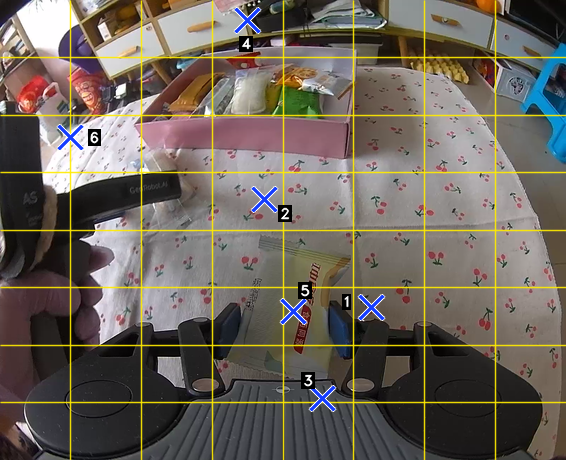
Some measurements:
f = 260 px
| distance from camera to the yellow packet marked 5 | 0.121m |
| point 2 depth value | 0.232m |
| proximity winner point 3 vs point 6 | point 3 |
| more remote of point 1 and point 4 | point 4 |
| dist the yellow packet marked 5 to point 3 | 0.069m |
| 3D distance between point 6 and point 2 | 0.516m |
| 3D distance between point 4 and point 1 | 1.069m |
